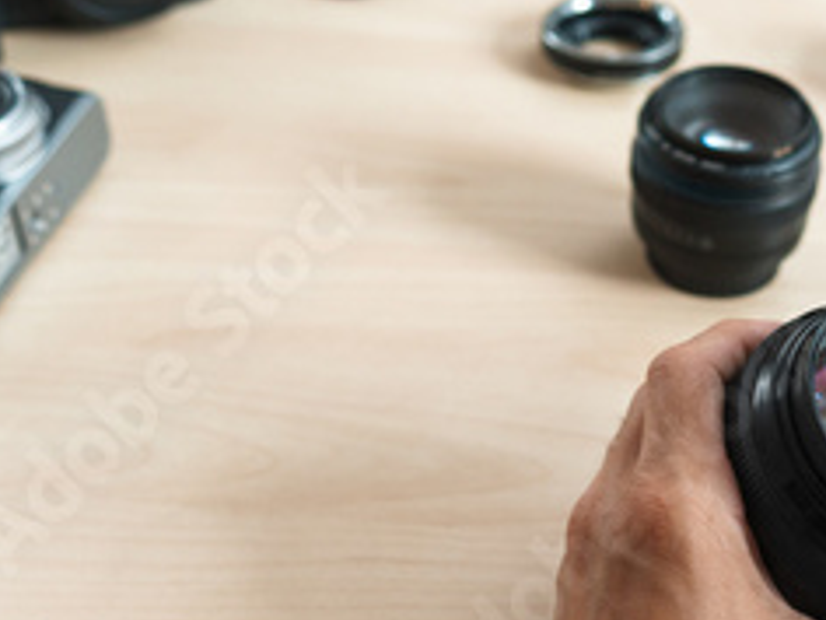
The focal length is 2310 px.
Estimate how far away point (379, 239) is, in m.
0.908
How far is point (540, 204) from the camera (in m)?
0.935
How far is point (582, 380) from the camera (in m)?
0.860
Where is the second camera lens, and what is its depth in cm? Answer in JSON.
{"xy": [722, 176], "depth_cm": 85.1}
